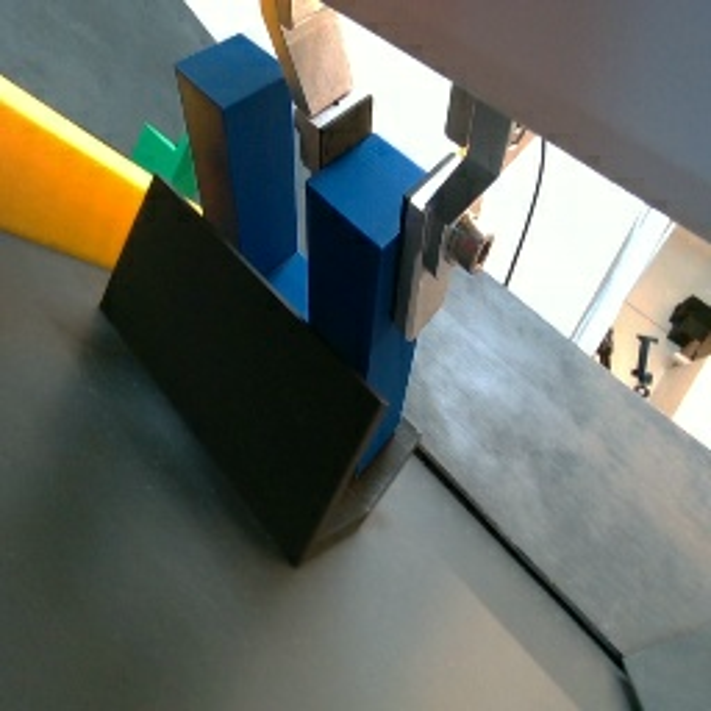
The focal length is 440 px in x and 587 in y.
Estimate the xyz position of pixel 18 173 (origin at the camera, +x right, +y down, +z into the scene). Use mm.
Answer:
(-129, -54, 169)

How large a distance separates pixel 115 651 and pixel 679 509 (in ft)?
1.392

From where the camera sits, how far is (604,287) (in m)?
0.496

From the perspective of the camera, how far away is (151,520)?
4.39 inches

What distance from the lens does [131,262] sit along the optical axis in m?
0.175

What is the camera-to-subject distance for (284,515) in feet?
0.460

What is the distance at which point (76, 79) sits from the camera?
15.78 inches

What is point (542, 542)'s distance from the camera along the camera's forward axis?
327 mm

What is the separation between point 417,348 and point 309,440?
0.283 metres

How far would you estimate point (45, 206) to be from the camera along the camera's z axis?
182 mm

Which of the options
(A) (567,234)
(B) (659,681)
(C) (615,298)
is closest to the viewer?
(B) (659,681)

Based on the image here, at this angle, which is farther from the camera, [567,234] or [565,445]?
[567,234]

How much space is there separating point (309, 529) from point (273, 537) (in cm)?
1.3

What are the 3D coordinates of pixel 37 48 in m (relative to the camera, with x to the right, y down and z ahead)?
(-0.265, -0.200, 0.370)

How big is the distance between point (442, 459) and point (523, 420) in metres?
0.085

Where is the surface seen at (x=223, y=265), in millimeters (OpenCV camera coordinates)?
(-44, -25, 157)

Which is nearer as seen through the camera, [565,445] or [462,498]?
[462,498]

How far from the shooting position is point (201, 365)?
0.158 m

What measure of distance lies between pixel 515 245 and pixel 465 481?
29.3 centimetres

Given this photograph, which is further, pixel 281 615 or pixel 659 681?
pixel 659 681

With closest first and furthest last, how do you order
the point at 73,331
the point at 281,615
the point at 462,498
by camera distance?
the point at 281,615 → the point at 73,331 → the point at 462,498

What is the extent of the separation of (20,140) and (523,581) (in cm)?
33.1

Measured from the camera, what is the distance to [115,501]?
0.355ft
